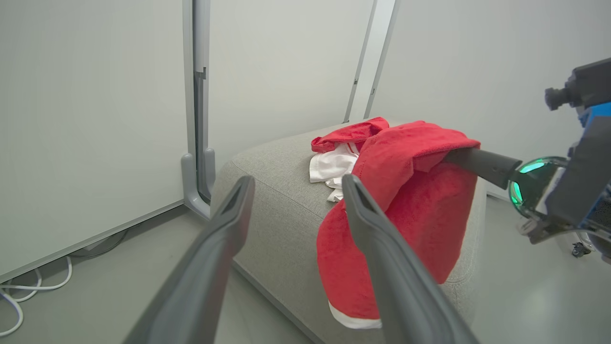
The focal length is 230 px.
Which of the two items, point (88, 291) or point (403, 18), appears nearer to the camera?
point (88, 291)

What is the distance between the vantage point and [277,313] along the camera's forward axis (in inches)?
22.14

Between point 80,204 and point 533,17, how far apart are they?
1693 millimetres

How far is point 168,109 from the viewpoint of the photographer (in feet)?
2.043

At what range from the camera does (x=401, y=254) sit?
64 mm

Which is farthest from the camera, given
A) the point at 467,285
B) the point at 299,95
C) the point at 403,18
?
the point at 403,18

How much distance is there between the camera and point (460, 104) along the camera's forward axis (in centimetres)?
116.1

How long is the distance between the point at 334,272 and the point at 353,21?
1.263 m

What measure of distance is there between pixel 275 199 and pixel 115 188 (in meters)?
0.457

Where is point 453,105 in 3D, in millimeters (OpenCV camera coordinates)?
(759, -306, 1179)

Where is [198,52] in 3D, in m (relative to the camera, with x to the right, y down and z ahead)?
(-0.295, -0.311, 0.630)

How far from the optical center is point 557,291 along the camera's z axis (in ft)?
2.418

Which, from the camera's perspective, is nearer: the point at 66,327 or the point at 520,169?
the point at 520,169

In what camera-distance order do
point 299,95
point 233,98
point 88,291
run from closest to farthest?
point 88,291
point 233,98
point 299,95

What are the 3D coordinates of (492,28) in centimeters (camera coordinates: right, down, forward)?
(83.8, -61.5, 100.0)

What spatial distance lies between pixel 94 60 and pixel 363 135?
0.566 meters

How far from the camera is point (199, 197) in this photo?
79.7 cm

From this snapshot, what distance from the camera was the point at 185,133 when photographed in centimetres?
69.4

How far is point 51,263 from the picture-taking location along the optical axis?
22.27 inches

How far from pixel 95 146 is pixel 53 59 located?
19.1 centimetres

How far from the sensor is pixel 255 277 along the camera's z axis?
1.672 feet

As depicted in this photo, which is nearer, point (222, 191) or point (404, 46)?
point (222, 191)

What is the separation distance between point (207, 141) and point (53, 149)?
1.218ft
